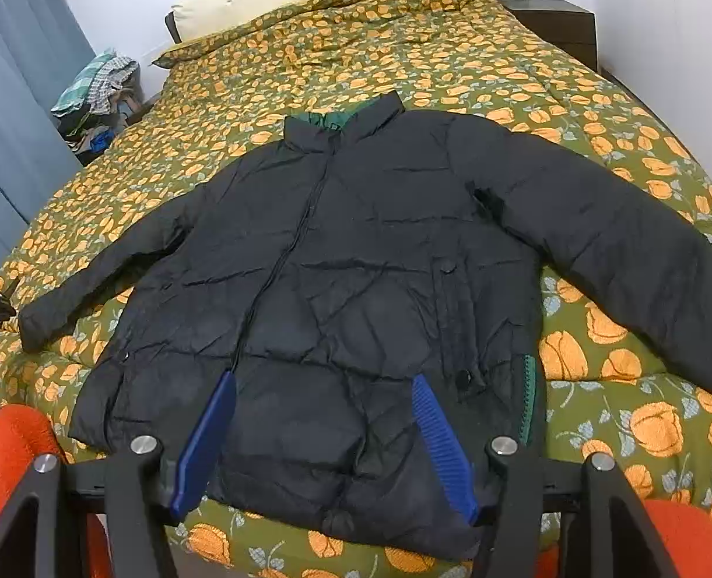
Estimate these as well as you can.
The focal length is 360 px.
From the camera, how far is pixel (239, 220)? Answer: 500 millimetres
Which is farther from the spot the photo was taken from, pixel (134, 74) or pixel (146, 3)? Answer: pixel (134, 74)
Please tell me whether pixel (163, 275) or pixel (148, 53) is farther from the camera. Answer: pixel (148, 53)
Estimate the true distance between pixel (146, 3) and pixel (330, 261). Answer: 2339 millimetres
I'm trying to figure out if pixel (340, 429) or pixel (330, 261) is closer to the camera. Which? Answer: pixel (340, 429)
